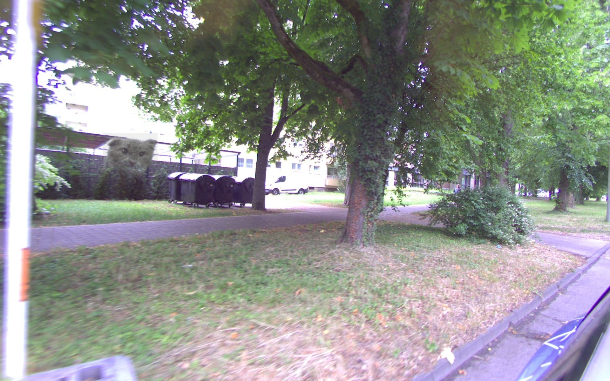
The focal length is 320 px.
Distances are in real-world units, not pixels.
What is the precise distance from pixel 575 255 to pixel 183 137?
1305 cm

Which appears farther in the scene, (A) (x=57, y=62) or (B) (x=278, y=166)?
(B) (x=278, y=166)

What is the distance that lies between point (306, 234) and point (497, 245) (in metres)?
4.61

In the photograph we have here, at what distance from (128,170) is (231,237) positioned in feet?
35.9

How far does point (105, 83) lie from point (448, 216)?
29.8 ft

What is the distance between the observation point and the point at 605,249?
856 cm

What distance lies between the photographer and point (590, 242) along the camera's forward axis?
31.2 ft

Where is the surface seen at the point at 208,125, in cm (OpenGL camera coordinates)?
(-401, 255, -1364)

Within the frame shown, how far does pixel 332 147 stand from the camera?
12051 millimetres

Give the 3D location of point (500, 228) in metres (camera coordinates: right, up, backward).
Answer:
(5.13, -1.03, -8.09)

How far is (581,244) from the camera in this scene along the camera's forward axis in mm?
9067

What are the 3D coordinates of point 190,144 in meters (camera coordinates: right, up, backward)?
(-4.42, 1.62, -12.62)

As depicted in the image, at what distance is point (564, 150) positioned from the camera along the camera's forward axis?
19724 millimetres

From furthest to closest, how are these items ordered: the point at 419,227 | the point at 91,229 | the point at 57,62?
the point at 419,227
the point at 91,229
the point at 57,62

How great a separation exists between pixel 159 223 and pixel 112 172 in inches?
325

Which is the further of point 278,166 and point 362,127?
point 278,166

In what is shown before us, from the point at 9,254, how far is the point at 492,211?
10.2m

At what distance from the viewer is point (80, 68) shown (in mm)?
2561

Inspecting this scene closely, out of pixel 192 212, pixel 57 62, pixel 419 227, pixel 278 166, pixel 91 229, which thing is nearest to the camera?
pixel 57 62

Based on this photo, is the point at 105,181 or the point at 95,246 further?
the point at 105,181

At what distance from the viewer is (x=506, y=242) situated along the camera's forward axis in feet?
26.0

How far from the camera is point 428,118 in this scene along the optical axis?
7492 mm

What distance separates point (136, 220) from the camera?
892 cm
